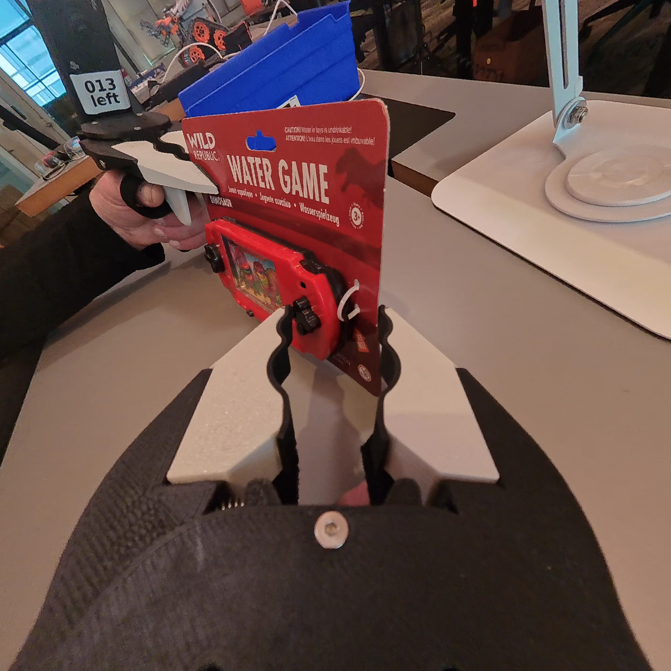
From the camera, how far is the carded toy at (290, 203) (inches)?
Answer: 5.9 in
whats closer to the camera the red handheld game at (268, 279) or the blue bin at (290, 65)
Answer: the red handheld game
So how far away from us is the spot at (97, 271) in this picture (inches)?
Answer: 13.7 in
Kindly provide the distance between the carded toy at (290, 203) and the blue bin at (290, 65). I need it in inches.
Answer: 17.0 in
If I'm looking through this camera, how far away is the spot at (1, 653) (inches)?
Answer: 7.0 in
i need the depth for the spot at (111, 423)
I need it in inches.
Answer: 10.2 in
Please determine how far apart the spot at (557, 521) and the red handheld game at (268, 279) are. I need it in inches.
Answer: 6.5 in
